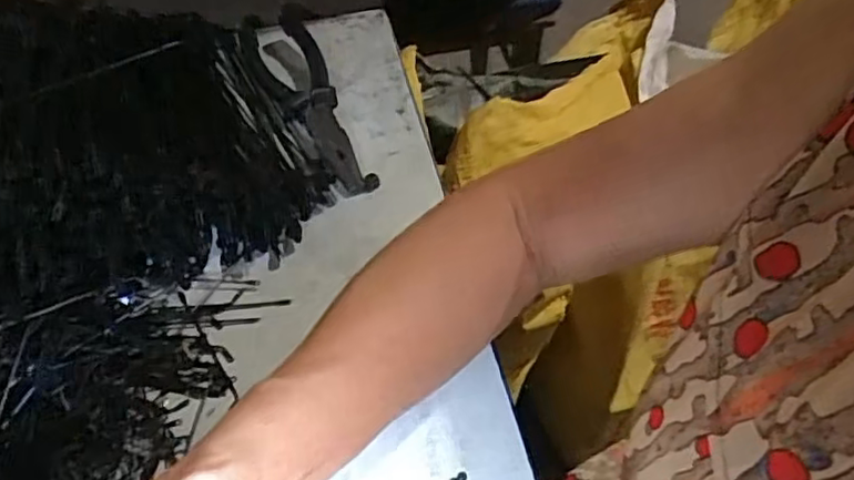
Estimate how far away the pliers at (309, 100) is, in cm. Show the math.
Edges: (283, 6), (363, 194)
Physical size across the line of sight ≈ 14.7 cm
Apparent size = √((363 − 283)² + (194 − 6)²) = 204 px
Focal length ≈ 710 px
Distance = focal length × physical size ÷ apparent size = 710 × 14.7 ÷ 204 = 51.2 cm
